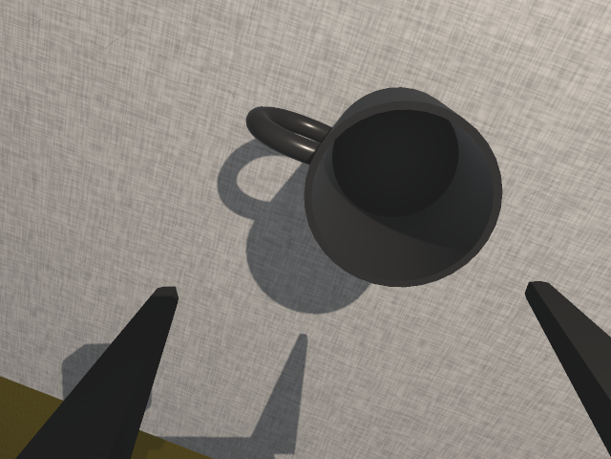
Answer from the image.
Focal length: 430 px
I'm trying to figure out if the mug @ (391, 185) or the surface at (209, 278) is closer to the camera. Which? the mug @ (391, 185)
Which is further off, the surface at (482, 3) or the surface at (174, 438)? the surface at (174, 438)
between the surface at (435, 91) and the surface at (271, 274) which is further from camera the surface at (271, 274)
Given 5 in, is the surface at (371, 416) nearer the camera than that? nope
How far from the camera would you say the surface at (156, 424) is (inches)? about 13.7 in
